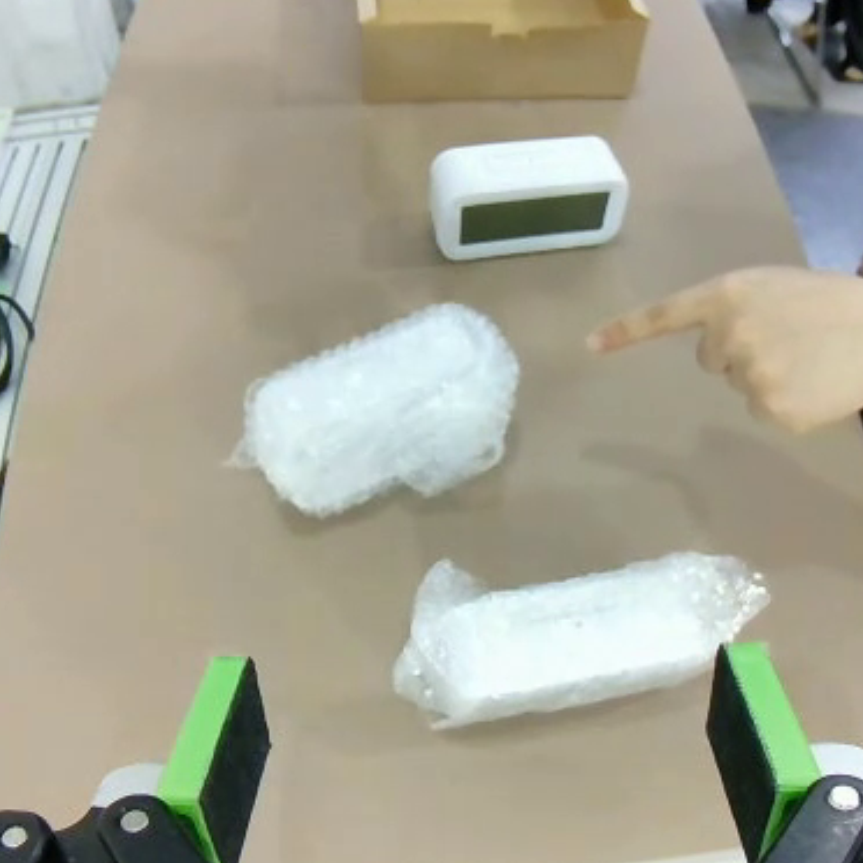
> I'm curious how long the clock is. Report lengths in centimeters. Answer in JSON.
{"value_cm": 13.8}
